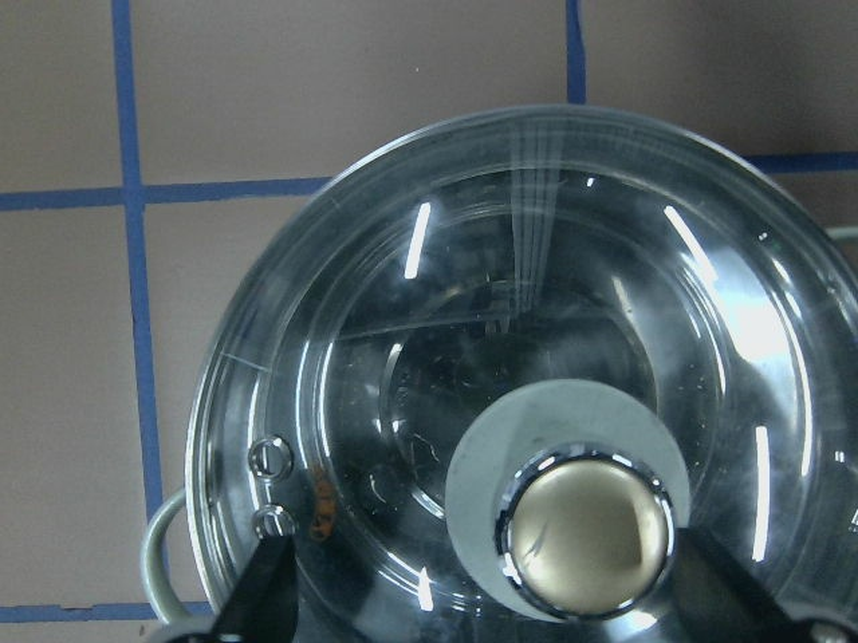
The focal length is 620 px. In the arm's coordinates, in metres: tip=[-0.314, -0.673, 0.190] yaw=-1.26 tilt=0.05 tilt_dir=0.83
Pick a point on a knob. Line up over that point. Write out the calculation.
Knob: pixel (585, 536)
Going straight down, the gripper lands at: (480, 544)
Error right in the image ≈ 0.024 m
Error up in the image ≈ 0.008 m
Image right, in the arm's axes = (cos(yaw), sin(yaw)) = (cos(-1.26), sin(-1.26)) = (0.306, -0.952)
Image up, in the arm's axes = (-sin(yaw), cos(yaw)) = (0.952, 0.306)
Move = error right * image right + error up * image up = 0.024 * (0.306, -0.952) + 0.008 * (0.952, 0.306) = (0.015, -0.020) m
Goal = tip + move = (-0.314, -0.673) + (0.015, -0.020) = (-0.299, -0.693) m
Distance to move = sqrt(0.015^2 + (-0.020)^2) = 0.025 m
Lined up before moving (within 0.02 m)? 0.025 >= 0.02, so no
